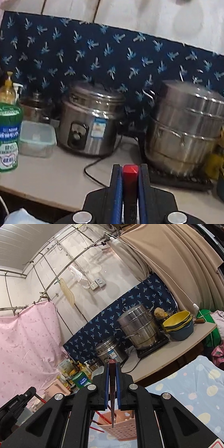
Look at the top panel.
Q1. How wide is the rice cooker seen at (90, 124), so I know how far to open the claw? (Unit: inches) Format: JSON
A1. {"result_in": 8.6}

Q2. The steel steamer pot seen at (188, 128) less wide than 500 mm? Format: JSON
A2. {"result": true}

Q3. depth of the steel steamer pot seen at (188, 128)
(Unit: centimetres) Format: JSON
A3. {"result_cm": 80.1}

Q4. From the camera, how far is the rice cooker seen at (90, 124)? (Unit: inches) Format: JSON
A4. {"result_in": 34.0}

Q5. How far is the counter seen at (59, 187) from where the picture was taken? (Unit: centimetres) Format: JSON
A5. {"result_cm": 67.2}

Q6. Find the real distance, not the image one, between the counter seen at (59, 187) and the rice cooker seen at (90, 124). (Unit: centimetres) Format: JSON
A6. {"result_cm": 27.0}

